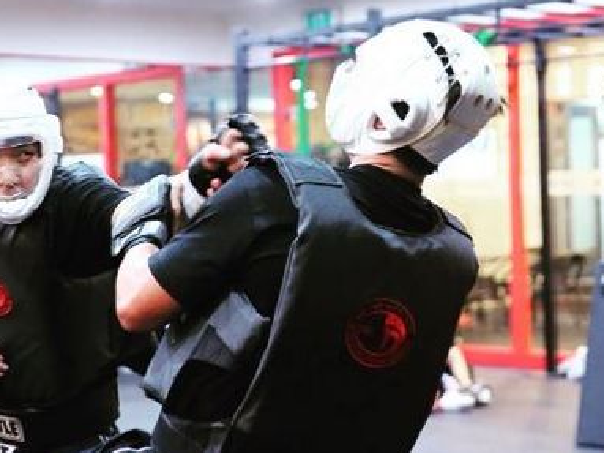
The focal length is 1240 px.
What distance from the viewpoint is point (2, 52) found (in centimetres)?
940

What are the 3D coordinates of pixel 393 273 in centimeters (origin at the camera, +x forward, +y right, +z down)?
(193, 14, 7)

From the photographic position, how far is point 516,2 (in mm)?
7140

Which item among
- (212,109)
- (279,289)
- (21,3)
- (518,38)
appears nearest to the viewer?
(279,289)

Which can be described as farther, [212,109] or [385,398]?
[212,109]

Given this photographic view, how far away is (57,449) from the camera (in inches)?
96.9

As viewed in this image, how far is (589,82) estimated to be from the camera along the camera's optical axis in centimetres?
859

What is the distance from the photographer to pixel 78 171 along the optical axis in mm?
2596

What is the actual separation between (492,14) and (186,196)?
20.2 feet

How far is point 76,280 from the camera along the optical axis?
8.29ft

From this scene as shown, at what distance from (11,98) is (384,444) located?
107 centimetres

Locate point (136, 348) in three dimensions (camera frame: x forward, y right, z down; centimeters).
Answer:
(256, -34, 25)

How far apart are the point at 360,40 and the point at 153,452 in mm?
6644

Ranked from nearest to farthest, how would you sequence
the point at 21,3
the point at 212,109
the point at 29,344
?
the point at 29,344, the point at 21,3, the point at 212,109

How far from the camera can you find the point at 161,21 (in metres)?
10.5

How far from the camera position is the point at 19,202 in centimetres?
245

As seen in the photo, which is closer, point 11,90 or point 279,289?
point 279,289

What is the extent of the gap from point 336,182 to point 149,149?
9.37m

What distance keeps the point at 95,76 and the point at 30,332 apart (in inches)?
343

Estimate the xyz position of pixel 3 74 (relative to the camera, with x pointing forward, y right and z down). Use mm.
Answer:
(10930, -2660, -1353)

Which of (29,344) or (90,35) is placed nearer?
(29,344)

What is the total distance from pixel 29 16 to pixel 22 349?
7.55 meters

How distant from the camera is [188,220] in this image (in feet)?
7.08
